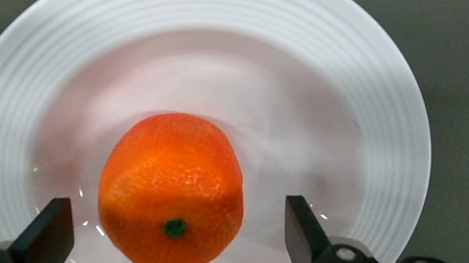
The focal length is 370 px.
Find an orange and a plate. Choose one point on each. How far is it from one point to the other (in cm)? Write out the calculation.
Orange: at (172, 203), depth ≈ 13.9 cm
Plate: at (234, 38), depth ≈ 15.8 cm
Gap in the image plane ≈ 7.0 cm
Depth gap = 15.8 - 13.9 = 1.9 cm
Total distance = √(gap in the image plane² + depth gap²) = √(7.0² + 1.9²) = 7.3 cm
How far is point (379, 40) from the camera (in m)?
0.149
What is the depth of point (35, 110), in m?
0.161
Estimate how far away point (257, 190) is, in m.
0.199
